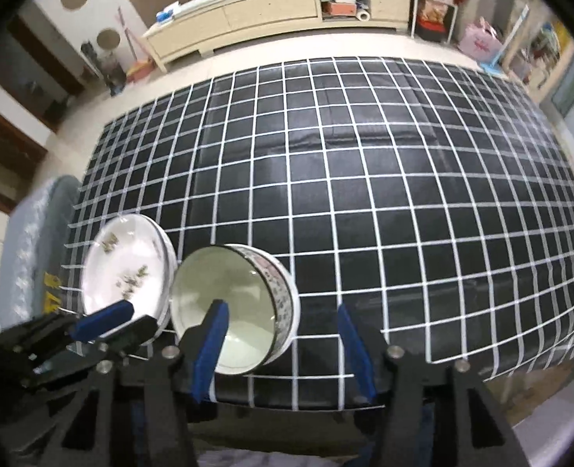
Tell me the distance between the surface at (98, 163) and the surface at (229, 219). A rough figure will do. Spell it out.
nineteen inches
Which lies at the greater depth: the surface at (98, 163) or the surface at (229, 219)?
the surface at (98, 163)
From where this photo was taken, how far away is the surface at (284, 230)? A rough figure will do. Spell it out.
thirteen inches
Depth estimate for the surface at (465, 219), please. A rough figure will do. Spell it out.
eleven inches
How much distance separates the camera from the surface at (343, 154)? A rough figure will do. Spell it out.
thirteen inches
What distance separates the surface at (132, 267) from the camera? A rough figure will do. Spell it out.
thirteen inches
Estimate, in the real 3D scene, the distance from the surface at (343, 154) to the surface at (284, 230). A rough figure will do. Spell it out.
six inches
